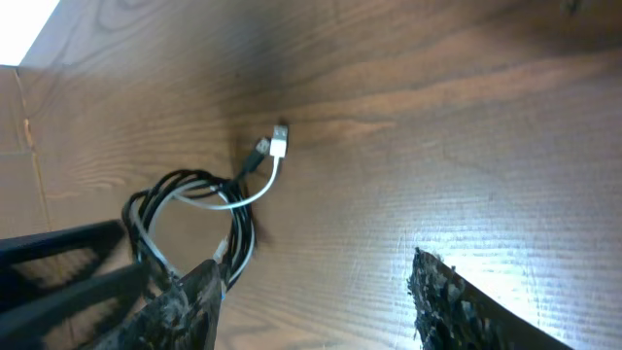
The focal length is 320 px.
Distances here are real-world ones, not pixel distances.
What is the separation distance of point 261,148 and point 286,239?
91 millimetres

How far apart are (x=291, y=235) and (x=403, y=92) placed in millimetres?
163

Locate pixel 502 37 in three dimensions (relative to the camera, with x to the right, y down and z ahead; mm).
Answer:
(110, -77, 177)

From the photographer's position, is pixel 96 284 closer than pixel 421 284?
No

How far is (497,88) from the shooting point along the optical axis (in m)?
0.183

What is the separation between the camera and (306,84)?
26.3 cm

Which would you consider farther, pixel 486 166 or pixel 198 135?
pixel 198 135

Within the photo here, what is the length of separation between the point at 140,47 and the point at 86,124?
25.1 centimetres

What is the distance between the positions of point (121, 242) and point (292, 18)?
21.3 cm

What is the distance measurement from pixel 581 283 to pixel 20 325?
10.71 inches

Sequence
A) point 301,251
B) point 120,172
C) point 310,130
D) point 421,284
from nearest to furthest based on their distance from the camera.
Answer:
point 421,284, point 310,130, point 301,251, point 120,172

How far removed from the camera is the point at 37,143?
2.560 feet

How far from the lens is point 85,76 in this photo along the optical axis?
0.541 metres

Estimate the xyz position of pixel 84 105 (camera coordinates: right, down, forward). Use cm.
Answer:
(-40.4, -12.3, 56.3)

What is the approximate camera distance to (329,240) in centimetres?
27.2

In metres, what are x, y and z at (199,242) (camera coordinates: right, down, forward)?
(-0.137, 0.087, 0.398)

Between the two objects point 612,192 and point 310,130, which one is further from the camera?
point 310,130

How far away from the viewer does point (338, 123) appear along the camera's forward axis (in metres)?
0.251

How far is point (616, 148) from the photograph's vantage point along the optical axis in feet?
0.512

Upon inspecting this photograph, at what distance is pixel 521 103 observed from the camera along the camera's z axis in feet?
0.580

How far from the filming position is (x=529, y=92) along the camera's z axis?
174mm

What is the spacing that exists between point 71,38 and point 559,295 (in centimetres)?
74.5

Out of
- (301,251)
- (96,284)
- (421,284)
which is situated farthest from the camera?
(301,251)
